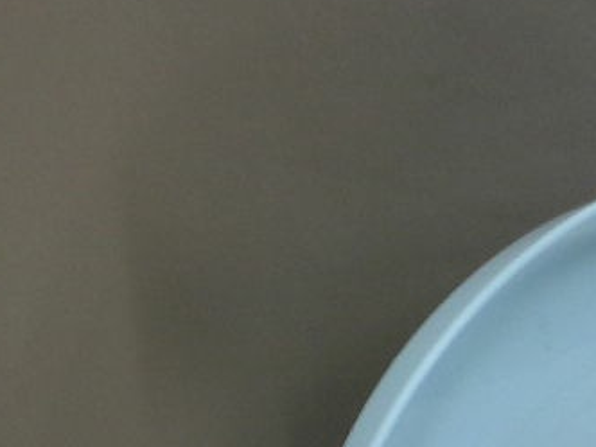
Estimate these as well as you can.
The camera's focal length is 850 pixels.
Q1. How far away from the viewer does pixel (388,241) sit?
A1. 196 millimetres

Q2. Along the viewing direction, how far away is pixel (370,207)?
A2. 194 millimetres

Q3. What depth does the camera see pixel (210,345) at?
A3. 182 millimetres

